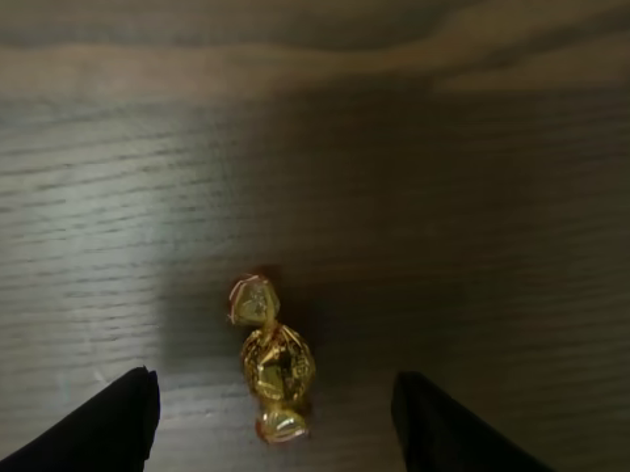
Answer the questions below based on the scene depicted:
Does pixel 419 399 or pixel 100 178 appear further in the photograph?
pixel 100 178

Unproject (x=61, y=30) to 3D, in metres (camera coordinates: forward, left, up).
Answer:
(0.114, 0.071, 0.057)

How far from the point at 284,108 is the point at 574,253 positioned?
10.8 centimetres

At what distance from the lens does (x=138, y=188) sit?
4.84 inches

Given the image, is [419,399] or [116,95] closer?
[419,399]

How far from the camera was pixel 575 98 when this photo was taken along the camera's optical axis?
143 millimetres

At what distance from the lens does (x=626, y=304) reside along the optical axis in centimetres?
15.6

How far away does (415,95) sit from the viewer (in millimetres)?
134

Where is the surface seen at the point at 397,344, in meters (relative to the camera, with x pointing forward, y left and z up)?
(0.144, -0.027, -0.036)

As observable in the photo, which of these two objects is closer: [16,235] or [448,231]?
[16,235]

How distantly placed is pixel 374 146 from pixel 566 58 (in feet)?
0.22

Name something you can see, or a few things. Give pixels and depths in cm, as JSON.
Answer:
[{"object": "desk", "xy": [521, 197], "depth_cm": 14.4}, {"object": "gold-wrapped candy", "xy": [273, 361], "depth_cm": 12.2}]

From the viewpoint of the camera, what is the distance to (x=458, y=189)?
0.460ft

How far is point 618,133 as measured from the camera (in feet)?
0.48

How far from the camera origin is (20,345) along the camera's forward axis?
123 mm

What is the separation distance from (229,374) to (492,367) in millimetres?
89

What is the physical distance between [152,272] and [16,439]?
6.9cm

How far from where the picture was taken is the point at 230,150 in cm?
12.6
